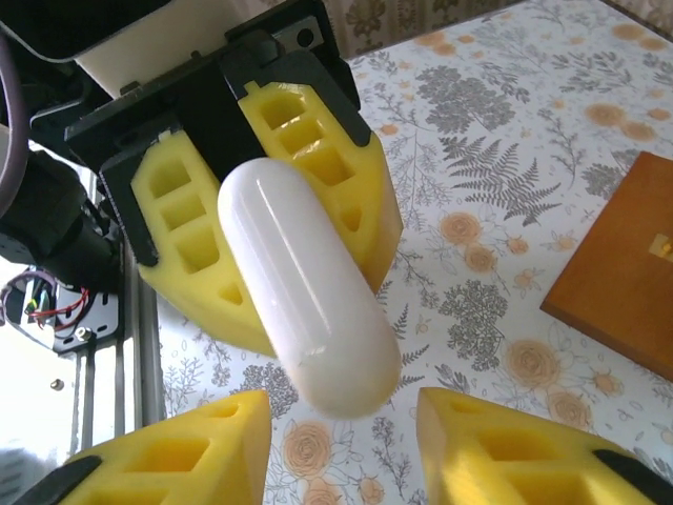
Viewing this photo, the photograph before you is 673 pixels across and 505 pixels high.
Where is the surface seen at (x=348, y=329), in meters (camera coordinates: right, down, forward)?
(0.001, 0.013, 0.068)

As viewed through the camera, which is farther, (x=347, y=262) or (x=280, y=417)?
(x=280, y=417)

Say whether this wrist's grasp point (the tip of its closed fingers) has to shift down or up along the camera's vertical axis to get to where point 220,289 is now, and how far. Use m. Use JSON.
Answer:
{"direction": "up", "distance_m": 0.027}

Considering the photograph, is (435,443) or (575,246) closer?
(435,443)

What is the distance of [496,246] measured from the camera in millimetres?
400

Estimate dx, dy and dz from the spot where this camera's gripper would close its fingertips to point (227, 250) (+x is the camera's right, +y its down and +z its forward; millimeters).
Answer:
(-28, -36, 4)

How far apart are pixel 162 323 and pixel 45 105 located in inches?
8.83

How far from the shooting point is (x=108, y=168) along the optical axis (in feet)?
0.366

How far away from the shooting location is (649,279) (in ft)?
1.113

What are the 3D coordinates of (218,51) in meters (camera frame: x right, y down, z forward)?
(-0.038, -0.062, 0.126)

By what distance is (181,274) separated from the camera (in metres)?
0.097

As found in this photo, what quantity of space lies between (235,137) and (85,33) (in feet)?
0.165

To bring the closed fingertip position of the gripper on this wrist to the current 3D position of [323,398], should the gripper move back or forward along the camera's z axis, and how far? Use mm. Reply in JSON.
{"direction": "back", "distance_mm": 23}

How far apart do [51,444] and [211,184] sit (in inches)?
15.15

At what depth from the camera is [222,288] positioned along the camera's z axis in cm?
9.5

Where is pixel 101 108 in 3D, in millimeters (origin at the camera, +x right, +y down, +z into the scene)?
(-74, -44, 125)

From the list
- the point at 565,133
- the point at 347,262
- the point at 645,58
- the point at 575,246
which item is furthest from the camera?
the point at 645,58

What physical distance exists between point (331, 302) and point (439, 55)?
0.620 metres

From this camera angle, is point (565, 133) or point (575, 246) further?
point (565, 133)

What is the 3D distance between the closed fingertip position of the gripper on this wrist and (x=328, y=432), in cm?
26.0

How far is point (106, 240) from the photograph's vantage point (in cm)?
44.5

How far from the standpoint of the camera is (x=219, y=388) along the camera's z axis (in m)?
0.364

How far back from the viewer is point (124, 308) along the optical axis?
429 mm

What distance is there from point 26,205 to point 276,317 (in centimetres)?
37.7

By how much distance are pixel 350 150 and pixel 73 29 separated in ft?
0.246

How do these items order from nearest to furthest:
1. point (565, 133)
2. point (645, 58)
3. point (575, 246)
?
point (575, 246) → point (565, 133) → point (645, 58)

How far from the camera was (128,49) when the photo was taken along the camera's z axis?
4.86 inches
